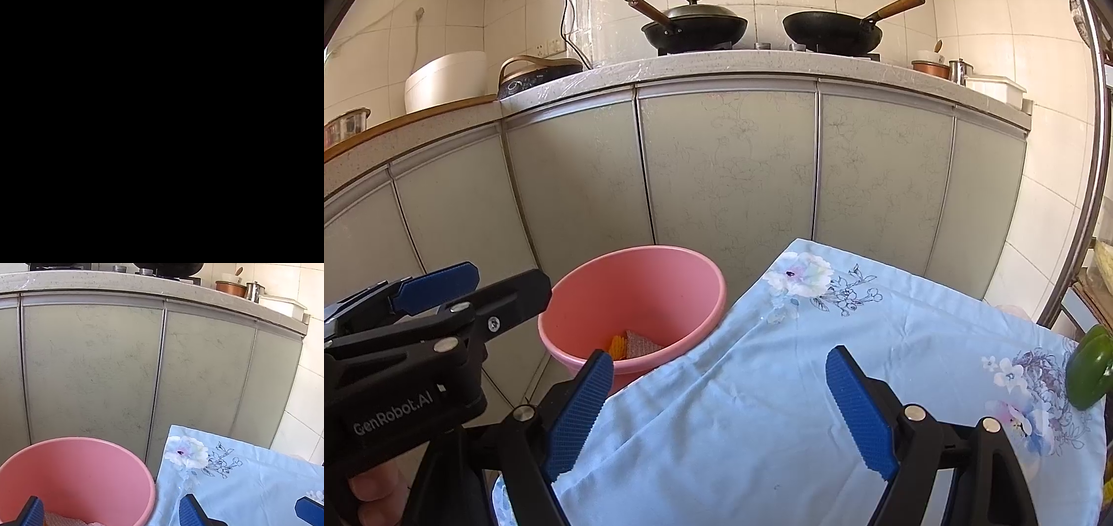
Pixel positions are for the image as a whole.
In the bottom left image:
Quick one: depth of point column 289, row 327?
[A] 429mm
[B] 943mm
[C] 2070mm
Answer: B
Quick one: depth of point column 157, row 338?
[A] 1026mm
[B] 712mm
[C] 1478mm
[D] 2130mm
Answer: B
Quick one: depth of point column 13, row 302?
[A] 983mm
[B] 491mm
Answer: B
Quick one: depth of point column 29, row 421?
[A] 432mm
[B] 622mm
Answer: B
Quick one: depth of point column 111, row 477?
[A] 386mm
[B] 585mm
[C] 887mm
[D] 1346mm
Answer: A
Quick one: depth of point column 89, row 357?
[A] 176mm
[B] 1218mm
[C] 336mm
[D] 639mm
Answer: D
